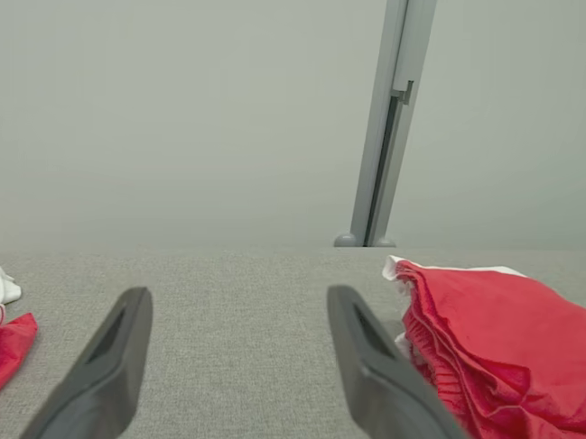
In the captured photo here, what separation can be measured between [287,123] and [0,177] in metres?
0.48

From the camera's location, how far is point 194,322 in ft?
1.07

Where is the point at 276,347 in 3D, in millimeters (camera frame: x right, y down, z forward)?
(-11, 90, 306)

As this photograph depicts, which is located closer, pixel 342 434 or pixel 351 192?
pixel 342 434

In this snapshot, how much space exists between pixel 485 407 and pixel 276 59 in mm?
594

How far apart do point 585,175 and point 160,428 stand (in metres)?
0.83

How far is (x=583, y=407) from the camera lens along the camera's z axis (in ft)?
0.67

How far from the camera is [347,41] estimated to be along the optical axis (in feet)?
2.28

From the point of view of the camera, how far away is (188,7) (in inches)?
25.47

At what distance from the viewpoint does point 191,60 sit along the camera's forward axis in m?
0.67

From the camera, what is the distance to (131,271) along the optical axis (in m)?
0.40

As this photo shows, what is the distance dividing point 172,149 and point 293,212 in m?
0.23

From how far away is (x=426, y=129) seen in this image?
746 millimetres

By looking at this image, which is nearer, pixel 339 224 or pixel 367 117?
pixel 367 117

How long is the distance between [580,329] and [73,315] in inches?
13.62

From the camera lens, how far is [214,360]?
11.35 inches

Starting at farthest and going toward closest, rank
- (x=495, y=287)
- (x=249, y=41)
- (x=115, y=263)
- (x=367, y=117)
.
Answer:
(x=367, y=117), (x=249, y=41), (x=115, y=263), (x=495, y=287)

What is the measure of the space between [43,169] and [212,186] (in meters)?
0.28

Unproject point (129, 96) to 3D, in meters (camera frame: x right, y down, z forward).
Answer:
(-0.250, -0.189, 0.681)

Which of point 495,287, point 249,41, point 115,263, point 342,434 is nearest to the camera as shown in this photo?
point 342,434

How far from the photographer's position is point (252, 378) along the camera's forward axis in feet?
0.90

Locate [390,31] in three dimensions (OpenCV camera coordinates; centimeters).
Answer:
(14.0, -27.4, 69.5)
